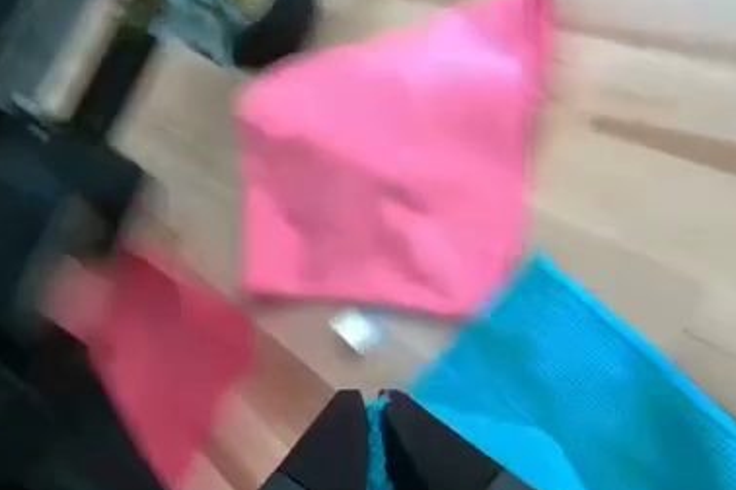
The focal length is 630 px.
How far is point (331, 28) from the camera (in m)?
0.44
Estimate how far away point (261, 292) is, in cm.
40.3
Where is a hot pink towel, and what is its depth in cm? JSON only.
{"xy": [384, 123], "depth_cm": 34.3}
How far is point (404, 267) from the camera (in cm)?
33.9
